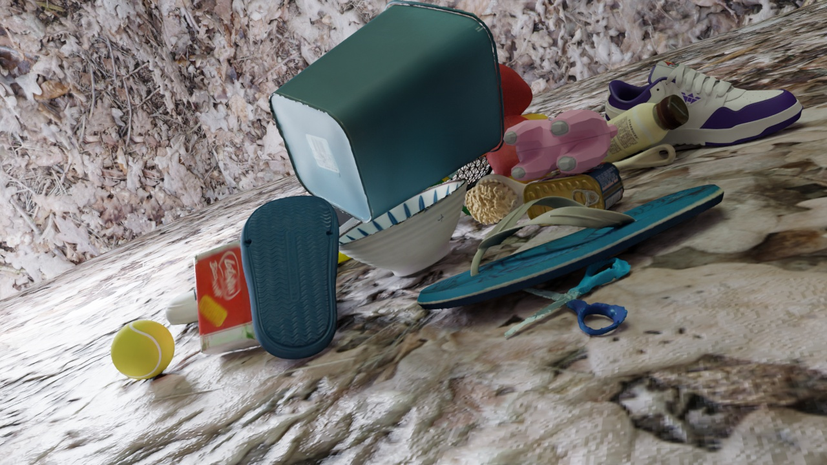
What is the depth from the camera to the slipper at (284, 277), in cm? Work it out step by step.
Opposite edges: (292, 195), (291, 359)
Actual size across the line of sight ≈ 17.1 cm
Size in pixels = sqrt((292 - 291)^2 + (359 - 195)^2) = 164 px
Focal length ≈ 590 px
Distance = focal length * actual size / size in pixels = 590 * 17.1 / 164 = 61.5 cm
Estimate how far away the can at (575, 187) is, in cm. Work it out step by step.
Opposite edges: (527, 210), (623, 185)
Actual size across the line of sight ≈ 11.3 cm
Size in pixels = sqrt((623 - 527)^2 + (210 - 185)^2) = 99 px
Distance = focal length * actual size / size in pixels = 590 * 11.3 / 99 = 67.3 cm
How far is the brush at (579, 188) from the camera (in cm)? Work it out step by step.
Opposite edges: (465, 199), (670, 163)
Actual size across the line of sight ≈ 27.0 cm
Size in pixels = sqrt((670 - 465)^2 + (199 - 163)^2) = 208 px
Distance = focal length * actual size / size in pixels = 590 * 27.0 / 208 = 76.6 cm
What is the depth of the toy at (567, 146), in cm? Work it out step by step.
Opposite edges: (516, 153), (617, 132)
Actual size across the line of sight ≈ 11.9 cm
Size in pixels = sqrt((617 - 516)^2 + (153 - 132)^2) = 103 px
Distance = focal length * actual size / size in pixels = 590 * 11.9 / 103 = 68.2 cm
